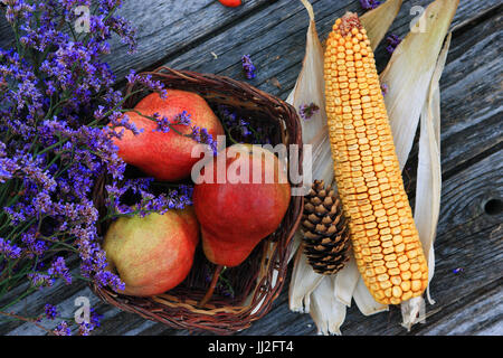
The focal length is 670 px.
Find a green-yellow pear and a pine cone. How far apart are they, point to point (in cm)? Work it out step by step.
Green-yellow pear: at (152, 251), depth ≈ 42.2 cm
Pine cone: at (324, 229), depth ≈ 44.6 cm
Gap in the image plane ≈ 11.2 cm
Depth gap = 44.6 - 42.2 = 2.4 cm
Total distance = sqrt(gap in the image plane^2 + depth gap^2) = sqrt(11.2^2 + 2.4^2) = 11.5 cm
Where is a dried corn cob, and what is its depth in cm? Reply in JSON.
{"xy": [369, 169], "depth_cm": 44.8}
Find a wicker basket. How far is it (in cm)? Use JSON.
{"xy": [259, 262], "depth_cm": 47.4}
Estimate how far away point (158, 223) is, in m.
0.427
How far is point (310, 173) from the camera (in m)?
0.478
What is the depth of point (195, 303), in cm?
46.5
